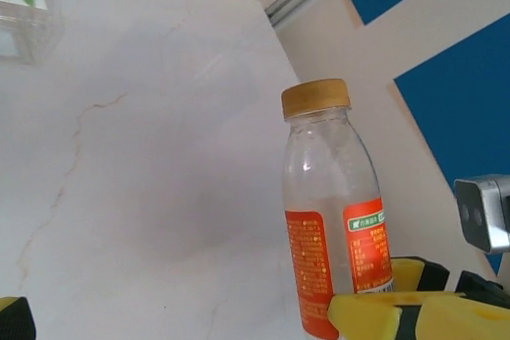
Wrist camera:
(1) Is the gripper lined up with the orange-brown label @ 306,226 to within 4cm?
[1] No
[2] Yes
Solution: 1
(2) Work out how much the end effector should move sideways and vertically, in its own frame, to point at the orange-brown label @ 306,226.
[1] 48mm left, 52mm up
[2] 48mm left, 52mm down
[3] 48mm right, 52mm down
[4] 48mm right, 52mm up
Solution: 3
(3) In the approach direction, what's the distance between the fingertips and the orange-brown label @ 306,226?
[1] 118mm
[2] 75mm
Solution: 1
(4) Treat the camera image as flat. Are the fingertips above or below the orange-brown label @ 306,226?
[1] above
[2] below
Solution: 2
